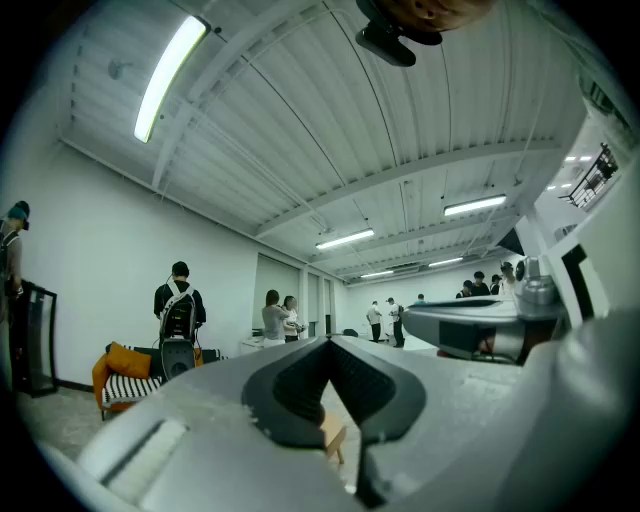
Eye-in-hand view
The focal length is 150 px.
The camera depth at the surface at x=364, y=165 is 1.68 m.
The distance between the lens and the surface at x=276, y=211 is 2.46 m.
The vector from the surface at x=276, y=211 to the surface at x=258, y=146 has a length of 1.18 m.
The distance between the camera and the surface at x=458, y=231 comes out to 3.03 m.
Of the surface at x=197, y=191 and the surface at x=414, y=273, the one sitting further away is the surface at x=414, y=273.
